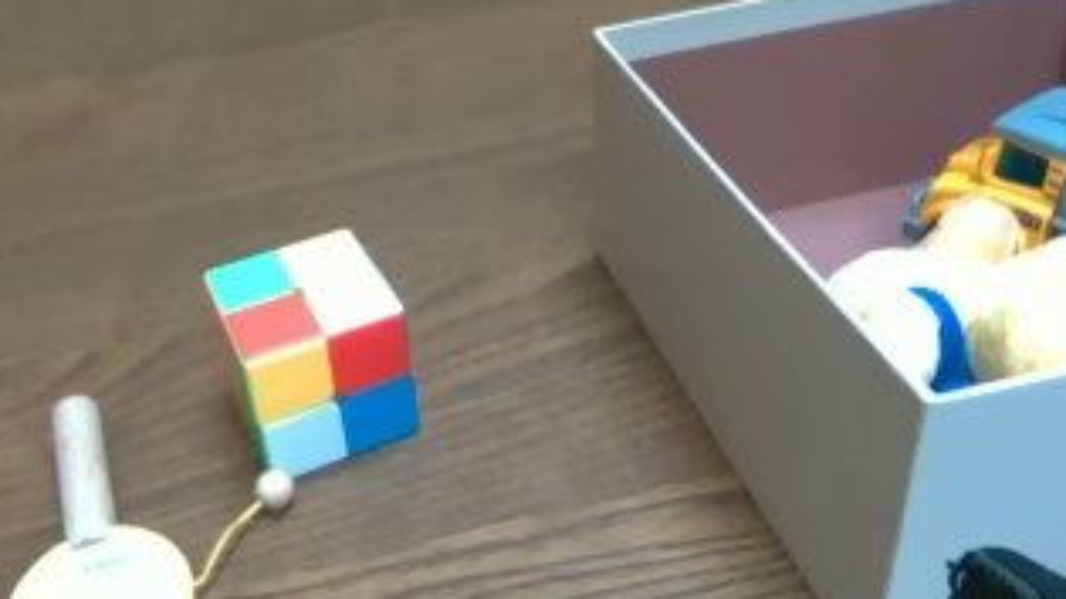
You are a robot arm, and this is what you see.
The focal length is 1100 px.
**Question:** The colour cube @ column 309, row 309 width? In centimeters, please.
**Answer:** 5.0 cm.

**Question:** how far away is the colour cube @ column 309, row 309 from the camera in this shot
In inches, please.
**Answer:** 12.8 in.

